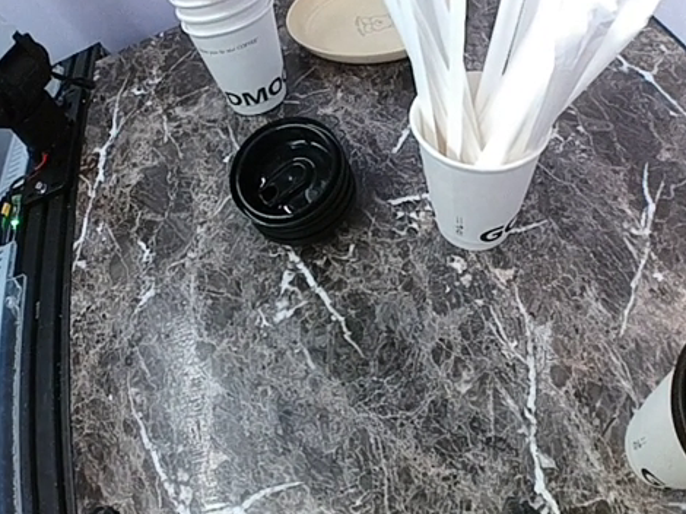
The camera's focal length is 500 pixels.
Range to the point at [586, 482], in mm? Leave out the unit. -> 271
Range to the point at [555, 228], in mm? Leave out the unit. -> 369
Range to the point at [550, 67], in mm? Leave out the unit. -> 194
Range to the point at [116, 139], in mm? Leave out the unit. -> 518
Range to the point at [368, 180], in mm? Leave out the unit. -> 422
